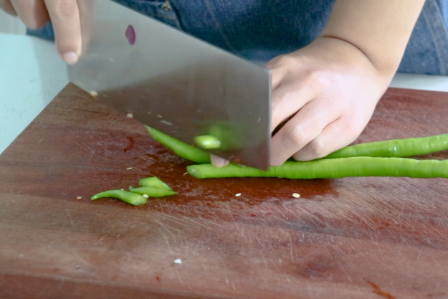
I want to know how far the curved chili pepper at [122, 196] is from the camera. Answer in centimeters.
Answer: about 58.4 cm
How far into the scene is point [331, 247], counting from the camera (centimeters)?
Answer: about 54.9 cm
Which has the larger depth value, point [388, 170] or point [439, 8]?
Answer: point [439, 8]
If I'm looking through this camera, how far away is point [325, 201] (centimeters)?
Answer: about 59.4 cm
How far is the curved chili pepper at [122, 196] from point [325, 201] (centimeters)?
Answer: about 15.5 cm
